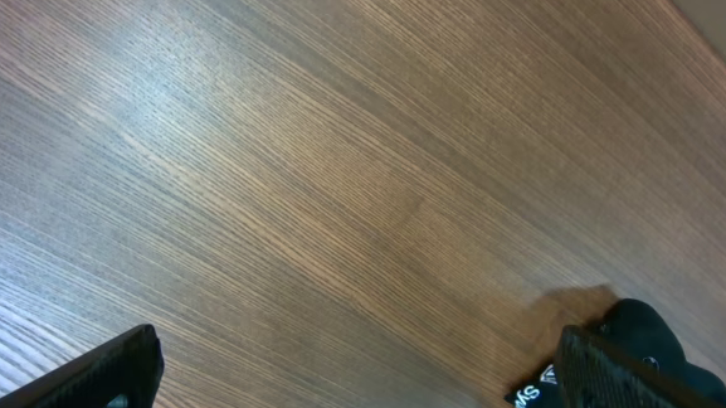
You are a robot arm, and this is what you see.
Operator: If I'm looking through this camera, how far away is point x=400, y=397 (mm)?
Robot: 330mm
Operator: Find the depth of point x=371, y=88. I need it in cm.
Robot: 30.7cm
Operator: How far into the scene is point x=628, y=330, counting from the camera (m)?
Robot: 0.348m
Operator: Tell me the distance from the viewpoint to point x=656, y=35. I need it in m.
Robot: 0.364m
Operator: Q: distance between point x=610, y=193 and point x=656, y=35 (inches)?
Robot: 5.8in
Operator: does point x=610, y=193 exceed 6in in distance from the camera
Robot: Yes
